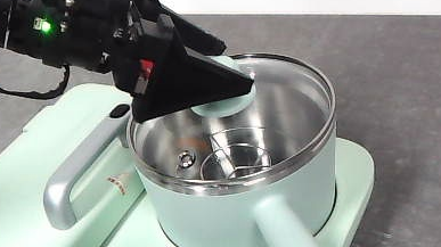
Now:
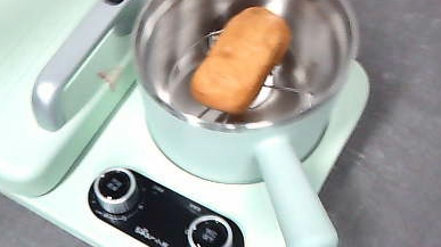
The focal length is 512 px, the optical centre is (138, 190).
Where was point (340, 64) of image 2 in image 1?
[323, 124]
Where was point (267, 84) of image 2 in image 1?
[263, 165]
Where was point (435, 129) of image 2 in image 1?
out of view
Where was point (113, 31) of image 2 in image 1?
[118, 140]
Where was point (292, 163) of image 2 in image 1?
[289, 218]
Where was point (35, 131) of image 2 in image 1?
[49, 232]
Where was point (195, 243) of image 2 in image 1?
out of view
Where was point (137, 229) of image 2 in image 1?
out of view
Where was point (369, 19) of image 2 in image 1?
[373, 119]
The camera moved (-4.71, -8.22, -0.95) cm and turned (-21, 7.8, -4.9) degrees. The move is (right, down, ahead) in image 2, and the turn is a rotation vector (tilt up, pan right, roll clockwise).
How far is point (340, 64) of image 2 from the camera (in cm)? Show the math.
Match in image 1: (323, 124)
Lens distortion: small
With the camera's turn undone = (323, 124) rotated by (21, -7.8, 4.9) degrees = (277, -63)
Disparity in y = -63 − 64 = -127 px
Pixels from centre = -63 − 190 = -253 px
Depth = (focal length × move down − pixels from centre × move ahead) ÷ disparity = (512 × (-8.22) − (-253) × (-0.95)) ÷ (-127) = (-4208.64 − 240.35) ÷ (-127) = -4448.99 ÷ (-127) = 35.0 cm
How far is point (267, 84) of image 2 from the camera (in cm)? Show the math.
Match in image 1: (263, 165)
Lens distortion: small
With the camera's turn undone = (263, 165) rotated by (21, -7.8, 4.9) degrees = (208, -24)
Disparity in y = -24 − 84 = -108 px
Pixels from centre = -24 − 190 = -214 px
Depth = (focal length × move down − pixels from centre × move ahead) ÷ disparity = (512 × (-8.22) − (-214) × (-0.95)) ÷ (-108) = (-4208.64 − 203.3) ÷ (-108) = -4411.94 ÷ (-108) = 40.9 cm
